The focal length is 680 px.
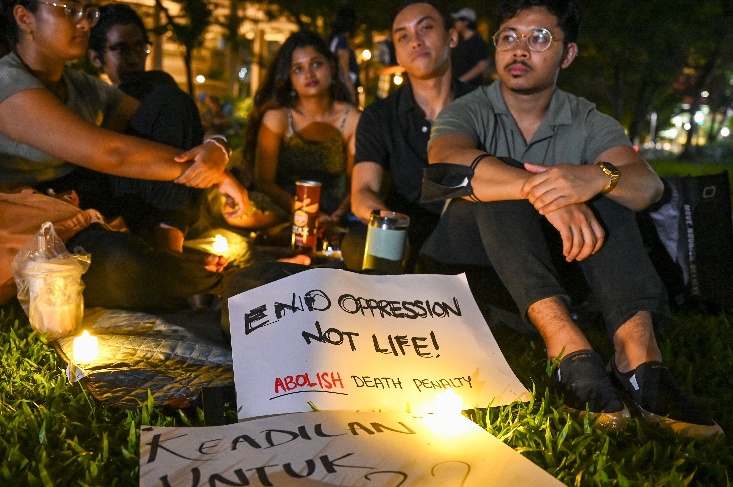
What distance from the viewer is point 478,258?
2.97m

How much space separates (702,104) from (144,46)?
57611 mm

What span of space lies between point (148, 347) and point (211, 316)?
422mm

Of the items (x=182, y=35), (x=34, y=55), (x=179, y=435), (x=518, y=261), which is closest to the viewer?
(x=179, y=435)

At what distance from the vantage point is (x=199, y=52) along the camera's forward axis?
37.1 metres

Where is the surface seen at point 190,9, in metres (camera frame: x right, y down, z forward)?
(-4.70, -6.25, 18.02)

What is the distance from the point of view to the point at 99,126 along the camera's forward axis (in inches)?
134

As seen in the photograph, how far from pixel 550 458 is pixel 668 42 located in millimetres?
25194

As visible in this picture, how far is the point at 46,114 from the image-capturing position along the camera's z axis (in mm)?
2859

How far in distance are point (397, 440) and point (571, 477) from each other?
473 millimetres

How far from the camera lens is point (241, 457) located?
172 centimetres

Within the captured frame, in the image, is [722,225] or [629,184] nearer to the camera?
[629,184]

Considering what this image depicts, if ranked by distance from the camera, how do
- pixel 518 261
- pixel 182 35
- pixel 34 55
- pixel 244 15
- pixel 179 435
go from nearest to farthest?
pixel 179 435 < pixel 518 261 < pixel 34 55 < pixel 182 35 < pixel 244 15

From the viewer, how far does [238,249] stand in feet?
13.7

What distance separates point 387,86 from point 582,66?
47.8ft

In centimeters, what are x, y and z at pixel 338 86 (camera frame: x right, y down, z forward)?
(-21, -118, 511)

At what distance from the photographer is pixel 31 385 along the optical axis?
222 cm

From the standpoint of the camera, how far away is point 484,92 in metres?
3.26

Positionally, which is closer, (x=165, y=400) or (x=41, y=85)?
(x=165, y=400)

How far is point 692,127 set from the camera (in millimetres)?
36228

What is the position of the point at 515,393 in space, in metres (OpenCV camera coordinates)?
(0.50, 0.50, 2.27)

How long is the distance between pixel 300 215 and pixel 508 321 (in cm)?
127

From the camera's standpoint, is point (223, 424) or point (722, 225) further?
point (722, 225)
